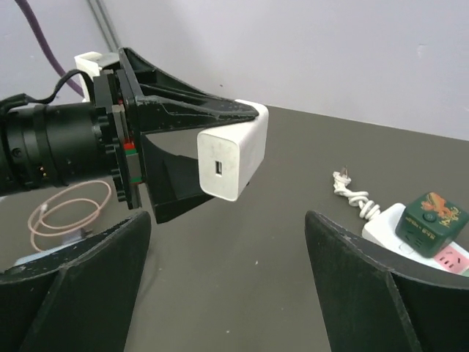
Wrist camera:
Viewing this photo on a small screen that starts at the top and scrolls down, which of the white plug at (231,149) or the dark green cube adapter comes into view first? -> The white plug
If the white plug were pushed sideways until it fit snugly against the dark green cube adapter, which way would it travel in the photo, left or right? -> Right
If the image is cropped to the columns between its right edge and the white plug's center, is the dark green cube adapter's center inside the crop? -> Yes
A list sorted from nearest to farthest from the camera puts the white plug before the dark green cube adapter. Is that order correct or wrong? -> Correct
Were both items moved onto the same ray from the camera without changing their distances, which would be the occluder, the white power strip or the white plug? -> The white plug
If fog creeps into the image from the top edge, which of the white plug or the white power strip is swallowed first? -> The white plug
